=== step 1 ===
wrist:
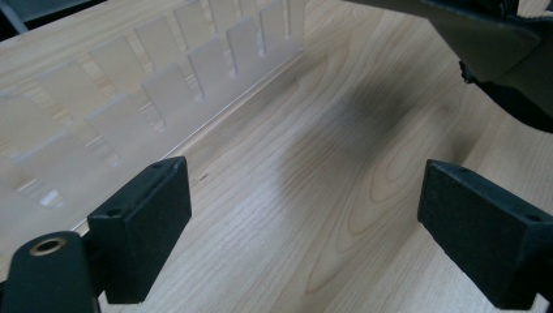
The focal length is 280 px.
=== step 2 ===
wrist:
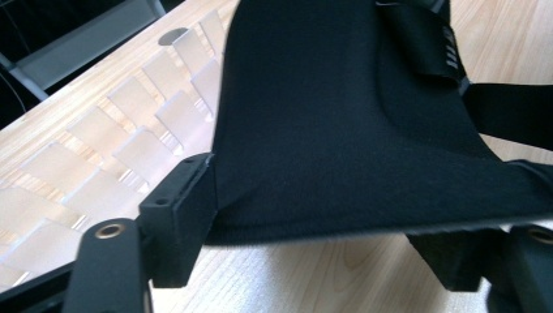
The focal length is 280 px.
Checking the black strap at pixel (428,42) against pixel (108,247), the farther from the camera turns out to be the black strap at pixel (428,42).
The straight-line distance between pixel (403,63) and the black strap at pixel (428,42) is 0.7 inches.
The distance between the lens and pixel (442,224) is 3.0 inches.
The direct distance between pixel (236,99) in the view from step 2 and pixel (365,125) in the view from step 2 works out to 3.6 inches.
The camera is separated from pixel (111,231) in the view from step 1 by 2.5 inches.
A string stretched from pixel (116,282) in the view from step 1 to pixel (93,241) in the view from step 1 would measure 0.5 inches.
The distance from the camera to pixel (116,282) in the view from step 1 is 2.7 inches.
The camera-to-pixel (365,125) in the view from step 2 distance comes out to 5.8 inches.
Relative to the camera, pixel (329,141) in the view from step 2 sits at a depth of 5.9 inches.
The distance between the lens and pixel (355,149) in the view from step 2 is 5.2 inches.
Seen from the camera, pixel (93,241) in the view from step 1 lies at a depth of 2.6 inches.
